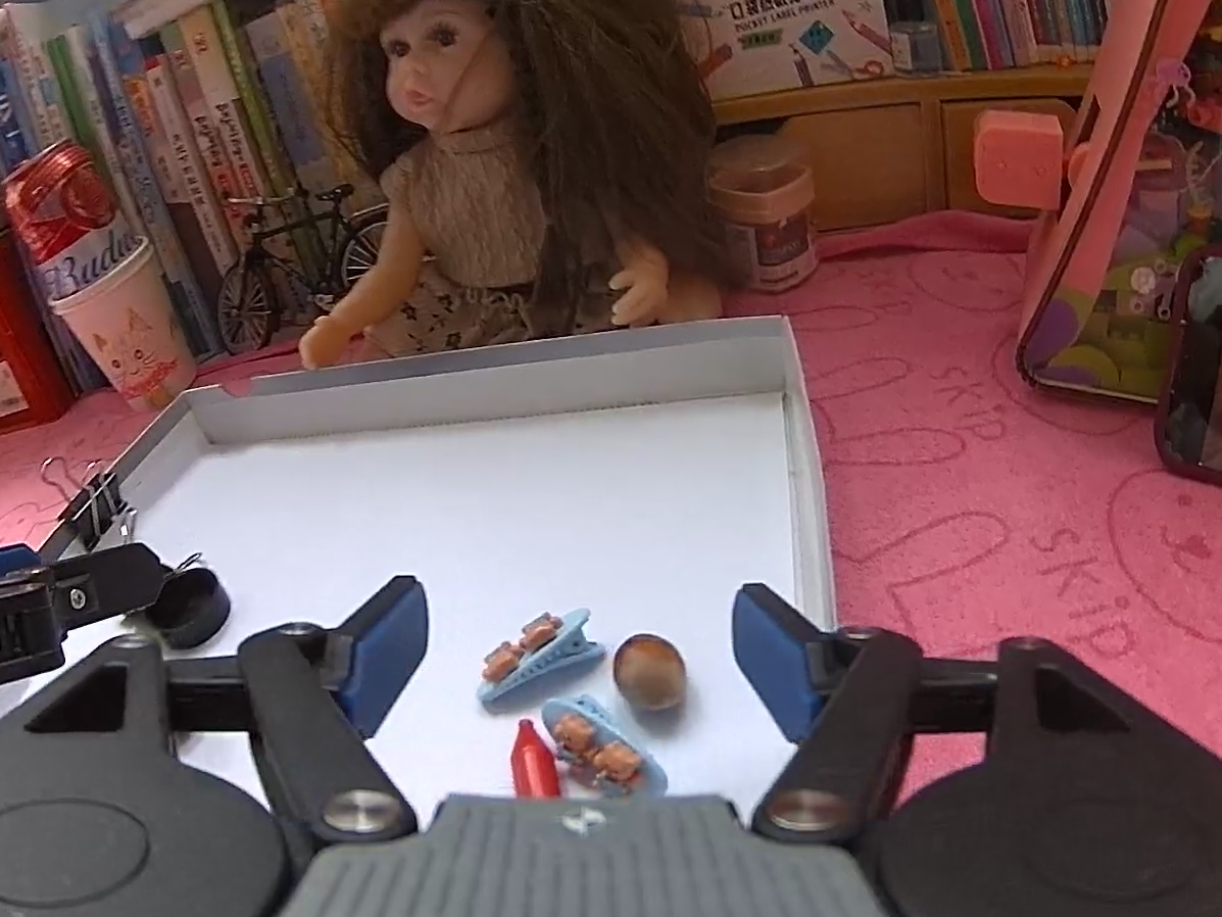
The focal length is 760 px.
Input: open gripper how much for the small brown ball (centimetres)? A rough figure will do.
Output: 2
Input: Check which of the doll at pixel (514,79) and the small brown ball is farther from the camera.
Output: doll
